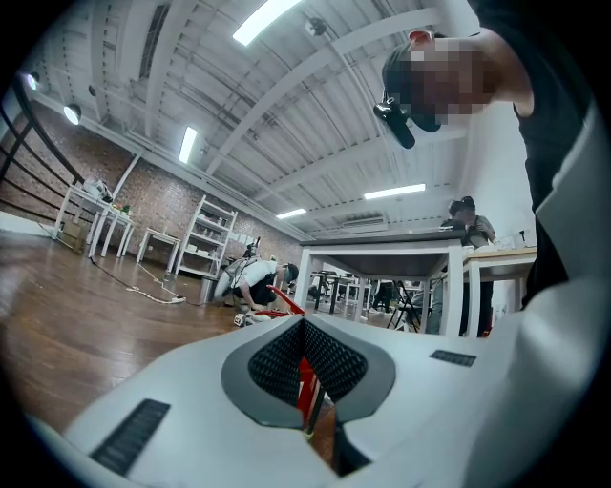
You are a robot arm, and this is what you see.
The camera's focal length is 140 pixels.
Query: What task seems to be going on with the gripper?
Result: The gripper seems to be grasping or lining up with a red item between its jaws, down near the floor.
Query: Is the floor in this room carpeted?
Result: No, it's a dark wood-look floor.
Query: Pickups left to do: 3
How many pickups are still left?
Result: There are 3 pickups left.
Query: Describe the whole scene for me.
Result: A wide fisheye view from a gripper looks across a workshop-like room with white tables, a white shelf unit, a brick wall and a white ceiling with strip lights. A person with a blurred face and headgear leans in at the upper right, another crouches near the floor, and someone else is by the tables on the right. The gripper's dark textured jaws are in the foreground with something red between them.
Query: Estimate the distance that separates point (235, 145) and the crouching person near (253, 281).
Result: 2.98 m.
